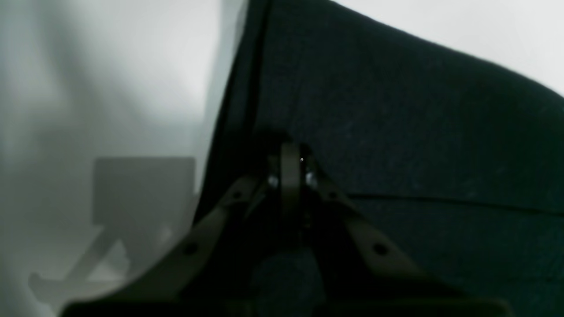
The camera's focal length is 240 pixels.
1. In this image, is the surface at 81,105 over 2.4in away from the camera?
yes
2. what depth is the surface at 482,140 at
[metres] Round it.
0.14
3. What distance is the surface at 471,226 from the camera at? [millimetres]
143
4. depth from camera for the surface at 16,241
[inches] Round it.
5
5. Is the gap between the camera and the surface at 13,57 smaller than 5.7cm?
no
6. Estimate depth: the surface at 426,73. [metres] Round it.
0.13
